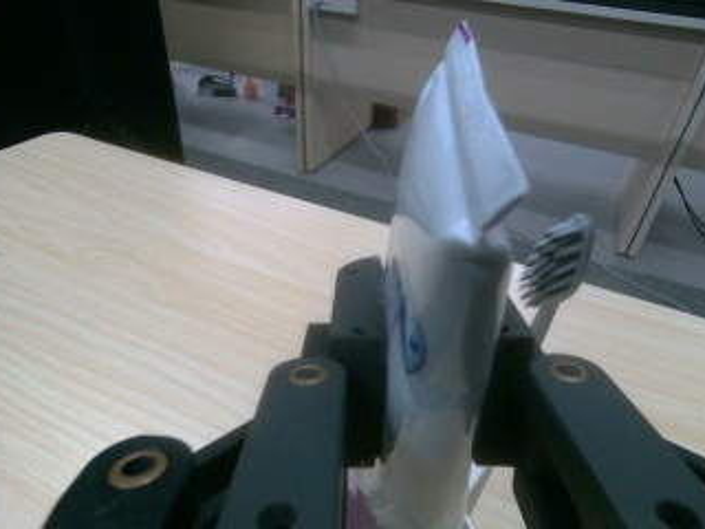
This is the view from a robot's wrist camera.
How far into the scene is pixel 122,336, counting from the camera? 0.34 m
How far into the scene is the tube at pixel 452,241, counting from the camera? 0.06 m
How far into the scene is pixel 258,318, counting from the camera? 0.36 m
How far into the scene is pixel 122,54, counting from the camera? 1.32 m
